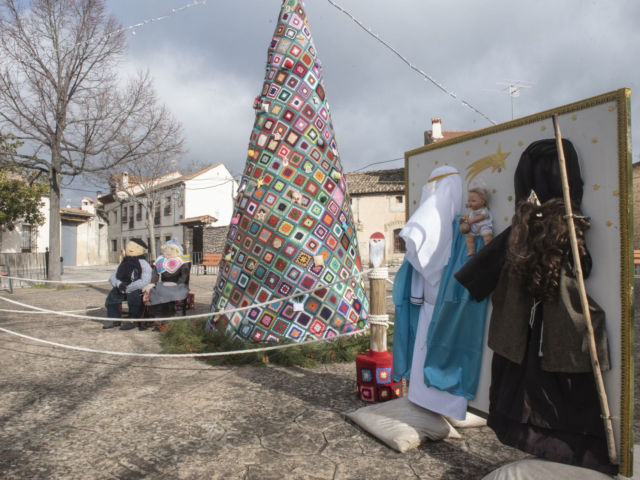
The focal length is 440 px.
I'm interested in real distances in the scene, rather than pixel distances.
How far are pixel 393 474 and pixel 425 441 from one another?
46 centimetres

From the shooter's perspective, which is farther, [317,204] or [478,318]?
[317,204]

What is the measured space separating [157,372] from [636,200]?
28.1m

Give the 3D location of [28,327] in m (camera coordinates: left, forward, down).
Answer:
(4.36, 6.55, 1.30)

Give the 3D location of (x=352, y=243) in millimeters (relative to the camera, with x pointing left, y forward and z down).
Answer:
(-360, 4910, 35)

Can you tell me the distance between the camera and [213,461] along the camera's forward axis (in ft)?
7.93

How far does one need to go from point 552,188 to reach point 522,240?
11.4 inches

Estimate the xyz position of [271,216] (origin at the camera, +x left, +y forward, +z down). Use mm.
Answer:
(506, 4555, -244)

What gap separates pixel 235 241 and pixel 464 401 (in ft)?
9.98

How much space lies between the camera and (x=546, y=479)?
1.87m

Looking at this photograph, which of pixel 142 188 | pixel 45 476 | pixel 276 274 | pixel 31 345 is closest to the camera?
pixel 45 476

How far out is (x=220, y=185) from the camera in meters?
30.8

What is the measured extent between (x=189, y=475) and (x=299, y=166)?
3.14 meters

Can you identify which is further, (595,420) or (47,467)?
(47,467)

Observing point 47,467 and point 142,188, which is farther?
point 142,188

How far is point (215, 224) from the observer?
31.1 m

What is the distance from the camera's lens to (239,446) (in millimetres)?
2600

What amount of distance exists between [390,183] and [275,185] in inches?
883

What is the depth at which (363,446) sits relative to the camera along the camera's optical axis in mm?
2588

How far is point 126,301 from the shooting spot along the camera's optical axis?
712 cm

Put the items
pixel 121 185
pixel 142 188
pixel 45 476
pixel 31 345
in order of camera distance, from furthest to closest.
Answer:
pixel 142 188, pixel 121 185, pixel 31 345, pixel 45 476

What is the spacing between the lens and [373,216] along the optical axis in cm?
2594

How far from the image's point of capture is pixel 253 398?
3410 mm
